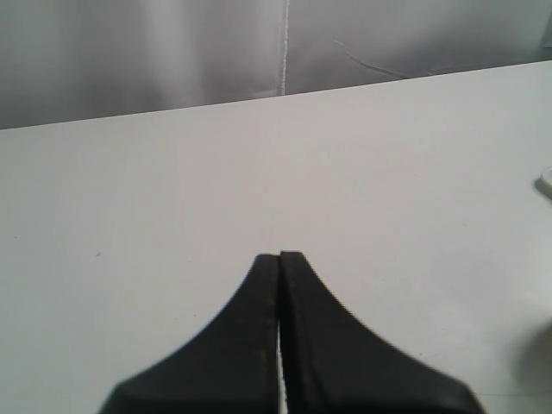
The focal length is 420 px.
What's the camera depth reading for point 172,141? Answer: The z-distance from the camera to point 172,141 is 56.6 cm.
how far away is point 227,35 from the camera in this shot Answer: The camera depth at point 227,35 is 63.1 cm.
How far is point 86,134 from me, looking through this camera? Answer: From where the picture was taken, point 86,134 is about 60.4 cm away.
what depth is point 408,228 at Answer: Relative to the camera, point 408,228 sits at a depth of 40.1 cm.
Kindly provide the distance between point 490,361 and point 275,118. Answer: The direct distance between point 490,361 and point 275,118 works out to 38.9 cm.
Which is further into the scene, point 490,361 or point 146,139? Answer: Between point 490,361 and point 146,139, the object deeper in the scene is point 146,139.
From where this photo was taken, how far away is point 275,118? Answer: The camera's distance to point 275,118 comes out to 58.6 cm.
